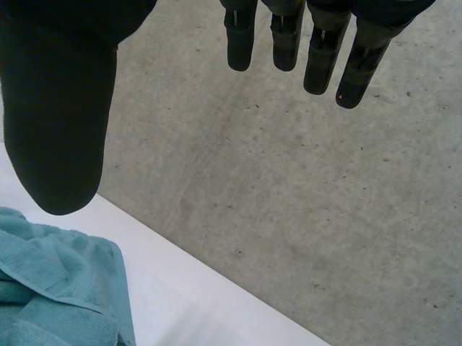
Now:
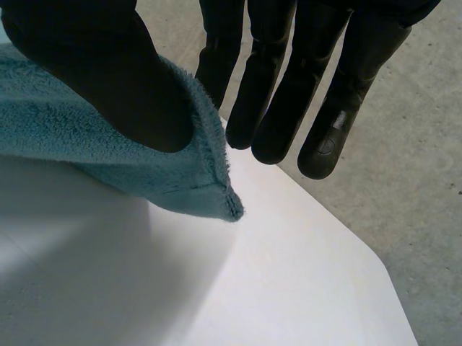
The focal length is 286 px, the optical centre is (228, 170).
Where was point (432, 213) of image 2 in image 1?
[418, 330]
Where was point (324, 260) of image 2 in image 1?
out of view
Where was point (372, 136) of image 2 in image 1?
[342, 266]
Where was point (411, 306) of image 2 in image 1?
out of view
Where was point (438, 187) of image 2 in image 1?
[414, 303]
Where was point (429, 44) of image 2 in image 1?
[364, 187]
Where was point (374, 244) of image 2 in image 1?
out of view
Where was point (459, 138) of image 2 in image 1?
[414, 258]
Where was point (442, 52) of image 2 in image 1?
[375, 192]
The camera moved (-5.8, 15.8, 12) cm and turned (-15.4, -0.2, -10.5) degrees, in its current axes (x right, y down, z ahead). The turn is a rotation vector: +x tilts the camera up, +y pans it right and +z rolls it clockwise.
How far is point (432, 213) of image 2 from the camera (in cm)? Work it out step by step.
Match in image 1: (418, 330)
Lens distortion: small
Without the rotation = (418, 330) rotated by (15.4, 0.2, 10.5) degrees = (375, 268)
Disparity in x = 375 − 432 = -57 px
Pixels from centre = 375 − 228 = 147 px
Depth = (focal length × move right − pixels from centre × move ahead) ÷ disparity = (286 × (-5.8) − 147 × 12) ÷ (-57) = (-1658.8 − 1764) ÷ (-57) = -3422.8 ÷ (-57) = 60.0 cm
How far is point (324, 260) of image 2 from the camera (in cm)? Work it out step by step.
Match in image 1: out of view, so can't triangulate
Depth ≈ 40.6 cm
